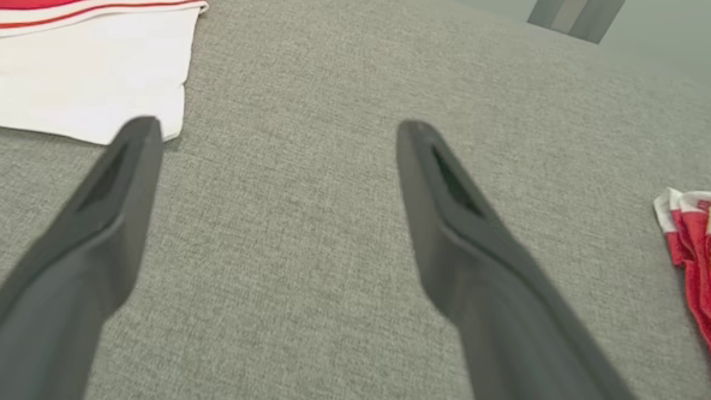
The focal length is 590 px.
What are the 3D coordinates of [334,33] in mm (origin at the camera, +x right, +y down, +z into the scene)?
(-12, -104, 358)

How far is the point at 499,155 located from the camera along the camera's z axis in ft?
1.019

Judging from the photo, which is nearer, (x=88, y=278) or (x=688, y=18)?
(x=88, y=278)

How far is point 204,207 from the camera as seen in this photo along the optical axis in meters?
0.234

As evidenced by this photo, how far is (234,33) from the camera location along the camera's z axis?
0.326 metres

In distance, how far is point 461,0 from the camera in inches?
30.31

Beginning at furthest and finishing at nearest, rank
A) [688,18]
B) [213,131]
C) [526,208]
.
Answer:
[688,18], [526,208], [213,131]

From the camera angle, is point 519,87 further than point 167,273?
Yes

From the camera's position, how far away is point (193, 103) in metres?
0.272

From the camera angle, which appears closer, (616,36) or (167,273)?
(167,273)

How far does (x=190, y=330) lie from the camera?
0.202 meters

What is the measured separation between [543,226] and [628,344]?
57 millimetres

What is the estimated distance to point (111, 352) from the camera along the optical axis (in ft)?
0.624

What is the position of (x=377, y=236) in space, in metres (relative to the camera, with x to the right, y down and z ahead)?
(0.008, 0.014, 0.251)

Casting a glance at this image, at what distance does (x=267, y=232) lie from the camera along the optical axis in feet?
0.775

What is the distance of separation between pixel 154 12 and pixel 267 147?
0.118 meters

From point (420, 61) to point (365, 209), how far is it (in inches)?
5.45

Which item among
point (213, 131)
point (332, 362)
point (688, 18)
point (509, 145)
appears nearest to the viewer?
point (332, 362)

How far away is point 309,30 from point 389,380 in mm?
218

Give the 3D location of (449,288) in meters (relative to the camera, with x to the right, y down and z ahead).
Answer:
(0.013, 0.012, 0.087)

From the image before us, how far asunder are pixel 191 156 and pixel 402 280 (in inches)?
3.99

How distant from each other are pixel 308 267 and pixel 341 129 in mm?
85

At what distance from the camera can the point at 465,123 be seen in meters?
0.323
